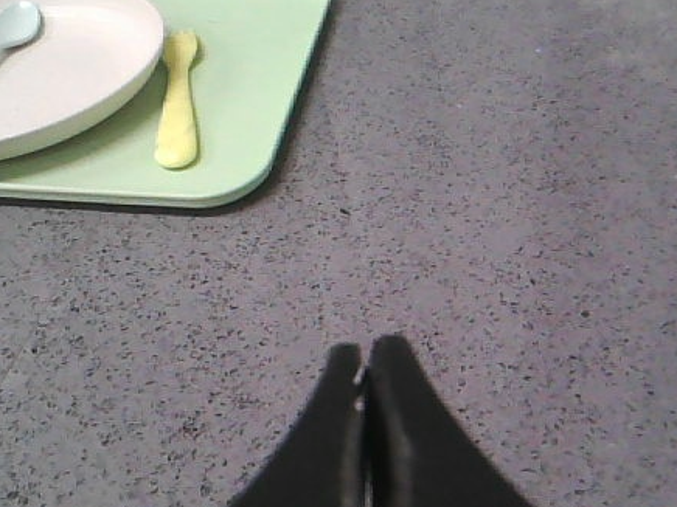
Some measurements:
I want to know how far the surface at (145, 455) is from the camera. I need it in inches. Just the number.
11.5
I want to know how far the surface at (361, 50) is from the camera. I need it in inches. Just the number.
19.5
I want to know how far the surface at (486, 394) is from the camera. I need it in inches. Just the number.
11.8
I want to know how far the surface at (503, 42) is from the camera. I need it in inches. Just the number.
19.3
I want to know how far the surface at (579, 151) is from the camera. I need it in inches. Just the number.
15.9
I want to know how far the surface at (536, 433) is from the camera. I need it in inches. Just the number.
11.3
